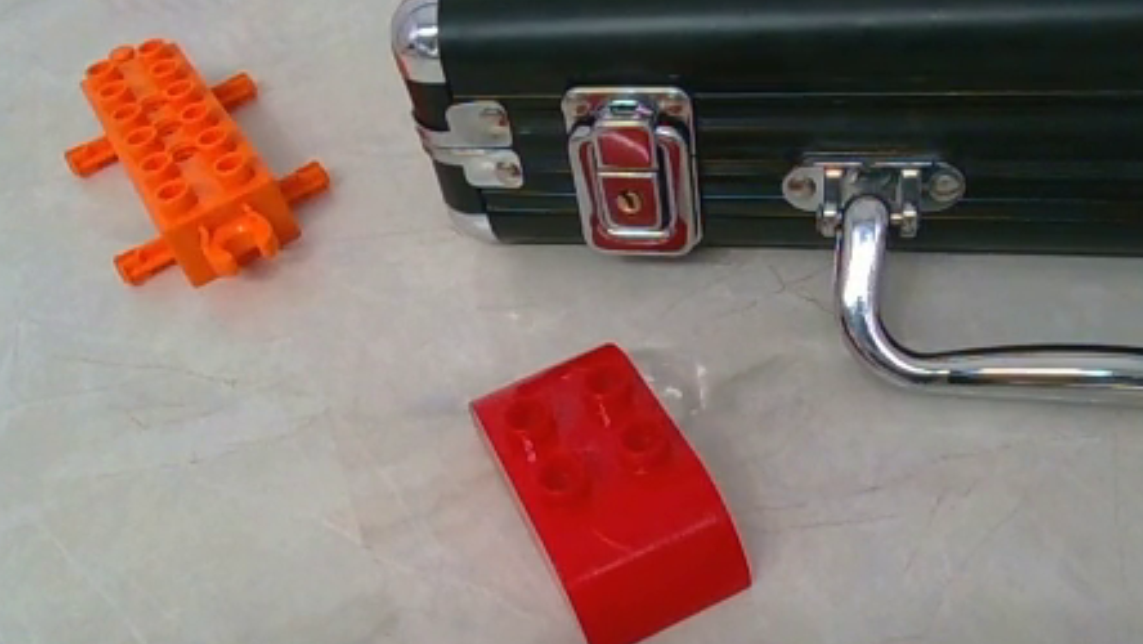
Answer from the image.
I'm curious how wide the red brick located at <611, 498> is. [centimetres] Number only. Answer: 3.3
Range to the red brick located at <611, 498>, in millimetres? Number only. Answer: 179
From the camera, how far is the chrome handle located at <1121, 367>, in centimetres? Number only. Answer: 19.1
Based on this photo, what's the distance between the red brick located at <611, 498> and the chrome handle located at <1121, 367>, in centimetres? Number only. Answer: 10.0
